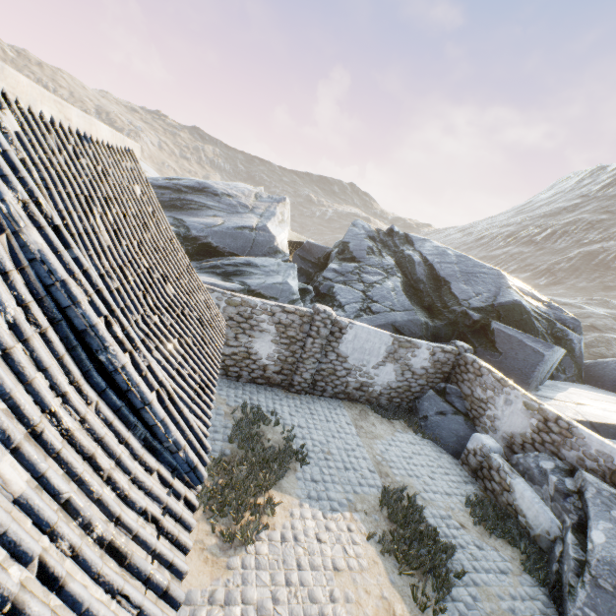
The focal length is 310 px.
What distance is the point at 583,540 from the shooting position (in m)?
6.79

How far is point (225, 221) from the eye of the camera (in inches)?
751

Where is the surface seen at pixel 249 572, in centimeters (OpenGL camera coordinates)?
(-98, -443, -524)

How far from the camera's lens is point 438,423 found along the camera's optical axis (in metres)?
11.4

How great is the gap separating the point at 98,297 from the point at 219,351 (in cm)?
323

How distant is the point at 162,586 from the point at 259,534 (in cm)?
452

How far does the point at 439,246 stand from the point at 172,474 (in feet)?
62.5

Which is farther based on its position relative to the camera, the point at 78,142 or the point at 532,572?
the point at 532,572

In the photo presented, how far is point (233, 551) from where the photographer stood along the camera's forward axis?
5.47 metres

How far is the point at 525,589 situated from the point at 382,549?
329 cm

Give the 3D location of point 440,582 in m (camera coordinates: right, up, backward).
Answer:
(2.54, -5.26, -5.98)

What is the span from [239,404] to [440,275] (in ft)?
41.3

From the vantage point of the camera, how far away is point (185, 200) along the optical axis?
20901 millimetres

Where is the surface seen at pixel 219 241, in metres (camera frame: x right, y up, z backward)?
(-4.93, 3.71, -17.69)

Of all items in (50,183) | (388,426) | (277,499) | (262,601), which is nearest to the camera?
(50,183)

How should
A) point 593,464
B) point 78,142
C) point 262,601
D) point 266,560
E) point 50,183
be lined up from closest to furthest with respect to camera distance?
point 50,183
point 78,142
point 262,601
point 266,560
point 593,464

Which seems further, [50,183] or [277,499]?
[277,499]

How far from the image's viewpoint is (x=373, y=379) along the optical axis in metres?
11.9

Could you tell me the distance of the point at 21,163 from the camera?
2405mm

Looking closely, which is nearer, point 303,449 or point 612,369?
point 303,449

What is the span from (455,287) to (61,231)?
53.4ft

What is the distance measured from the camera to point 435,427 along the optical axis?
11.3 m

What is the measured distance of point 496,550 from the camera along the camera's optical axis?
288 inches
